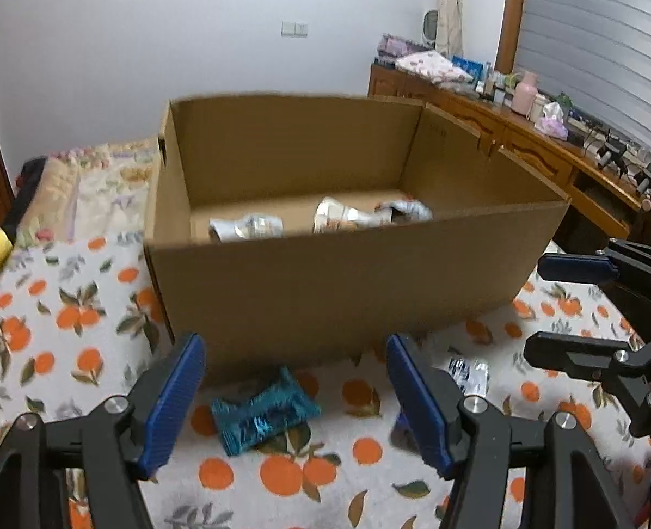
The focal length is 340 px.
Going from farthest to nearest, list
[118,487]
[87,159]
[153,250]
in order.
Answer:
[87,159], [153,250], [118,487]

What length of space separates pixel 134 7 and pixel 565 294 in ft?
6.823

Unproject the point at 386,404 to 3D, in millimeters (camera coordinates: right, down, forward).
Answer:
(42, 95, 210)

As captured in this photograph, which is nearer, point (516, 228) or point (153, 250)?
point (153, 250)

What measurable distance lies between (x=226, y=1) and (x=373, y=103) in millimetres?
1740

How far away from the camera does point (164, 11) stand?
126.2 centimetres

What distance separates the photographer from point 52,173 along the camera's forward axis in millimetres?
683

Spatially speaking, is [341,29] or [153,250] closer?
[153,250]

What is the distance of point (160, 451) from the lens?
0.066 metres

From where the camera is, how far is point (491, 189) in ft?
0.994

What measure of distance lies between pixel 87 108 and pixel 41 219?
135.9cm

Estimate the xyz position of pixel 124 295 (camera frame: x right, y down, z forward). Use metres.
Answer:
(-0.167, 0.028, 0.242)

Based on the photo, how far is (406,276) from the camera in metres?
0.186

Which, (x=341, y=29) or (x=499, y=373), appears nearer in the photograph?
(x=499, y=373)

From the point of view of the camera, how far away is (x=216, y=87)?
1718 mm

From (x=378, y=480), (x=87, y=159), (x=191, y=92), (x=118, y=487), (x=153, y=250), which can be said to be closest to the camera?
(x=118, y=487)

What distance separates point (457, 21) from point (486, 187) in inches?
79.46

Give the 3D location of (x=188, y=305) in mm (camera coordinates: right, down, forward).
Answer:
(-61, 19, 141)

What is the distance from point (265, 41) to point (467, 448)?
211.3 cm

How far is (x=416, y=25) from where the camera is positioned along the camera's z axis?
74.51 inches

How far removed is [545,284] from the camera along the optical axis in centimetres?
33.2

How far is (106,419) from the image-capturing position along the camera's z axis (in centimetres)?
6.2

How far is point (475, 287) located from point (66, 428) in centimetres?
25.3
